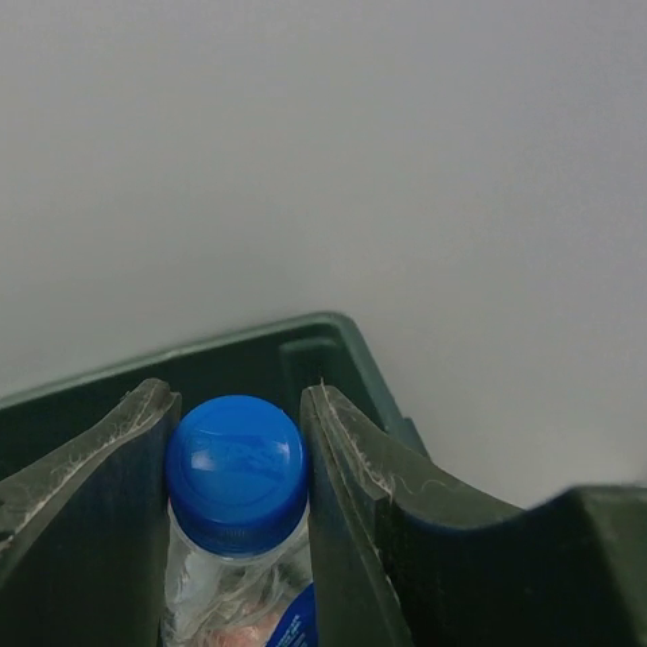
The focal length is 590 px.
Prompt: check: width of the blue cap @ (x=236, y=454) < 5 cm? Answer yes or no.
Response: Yes

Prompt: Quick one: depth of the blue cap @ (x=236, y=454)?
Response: 11.3 cm

